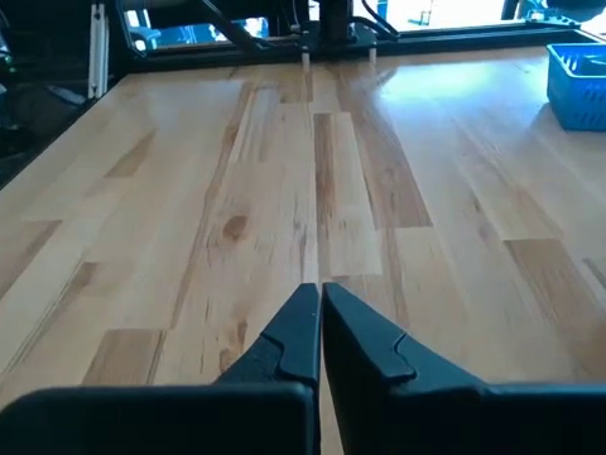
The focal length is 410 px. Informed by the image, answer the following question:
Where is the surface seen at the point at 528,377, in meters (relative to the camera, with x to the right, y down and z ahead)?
(0.116, 0.077, 0.213)

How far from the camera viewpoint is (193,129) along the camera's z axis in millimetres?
485

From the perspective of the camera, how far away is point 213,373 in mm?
223

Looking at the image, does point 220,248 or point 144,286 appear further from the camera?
point 220,248

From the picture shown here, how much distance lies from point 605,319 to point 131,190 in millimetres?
377

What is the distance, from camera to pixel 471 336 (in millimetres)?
235

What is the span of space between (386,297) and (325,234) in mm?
76

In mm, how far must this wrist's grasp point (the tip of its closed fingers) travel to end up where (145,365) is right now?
165

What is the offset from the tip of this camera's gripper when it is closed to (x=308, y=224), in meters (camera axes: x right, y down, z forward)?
(-0.002, -0.021, 0.217)

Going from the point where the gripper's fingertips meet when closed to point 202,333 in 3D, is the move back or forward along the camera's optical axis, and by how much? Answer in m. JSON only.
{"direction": "forward", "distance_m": 0.136}

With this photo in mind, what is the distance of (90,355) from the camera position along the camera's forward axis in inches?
9.27

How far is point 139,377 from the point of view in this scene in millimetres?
223

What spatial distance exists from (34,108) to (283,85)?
1.557 ft

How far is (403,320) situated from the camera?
24.6 cm

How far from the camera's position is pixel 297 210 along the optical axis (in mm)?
343

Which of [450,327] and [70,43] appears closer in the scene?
[450,327]

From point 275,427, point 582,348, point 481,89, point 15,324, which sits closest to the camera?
point 275,427

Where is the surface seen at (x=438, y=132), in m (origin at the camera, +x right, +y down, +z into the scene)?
(0.144, -0.102, 0.441)

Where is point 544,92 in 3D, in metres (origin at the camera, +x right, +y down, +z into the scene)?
(0.297, -0.166, 0.511)

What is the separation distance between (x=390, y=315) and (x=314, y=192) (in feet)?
0.482

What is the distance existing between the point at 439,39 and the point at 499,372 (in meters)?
0.599

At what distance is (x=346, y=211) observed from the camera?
13.29 inches

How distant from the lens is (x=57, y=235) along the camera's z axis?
332 mm

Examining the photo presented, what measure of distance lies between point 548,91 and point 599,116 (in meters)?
0.088

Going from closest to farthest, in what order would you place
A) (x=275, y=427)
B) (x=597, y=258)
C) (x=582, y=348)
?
1. (x=275, y=427)
2. (x=582, y=348)
3. (x=597, y=258)

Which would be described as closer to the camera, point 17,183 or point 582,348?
point 582,348

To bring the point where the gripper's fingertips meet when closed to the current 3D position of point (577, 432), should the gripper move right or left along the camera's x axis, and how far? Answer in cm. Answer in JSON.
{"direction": "right", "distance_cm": 1.8}
